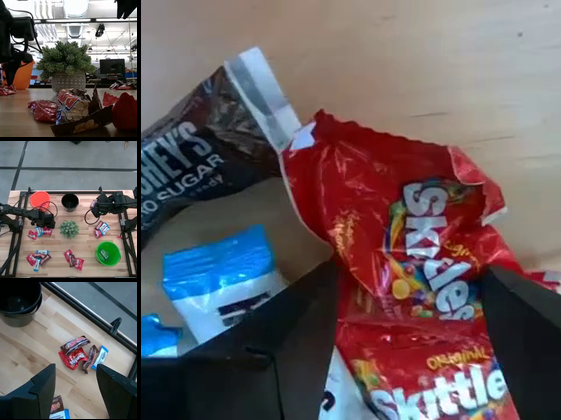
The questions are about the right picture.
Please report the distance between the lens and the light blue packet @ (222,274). 102 mm
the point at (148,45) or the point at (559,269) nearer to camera the point at (148,45)
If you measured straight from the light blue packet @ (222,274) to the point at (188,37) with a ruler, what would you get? 63 mm
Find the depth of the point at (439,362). 120 mm
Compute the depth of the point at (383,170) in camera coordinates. 98 mm
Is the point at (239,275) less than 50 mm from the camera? no
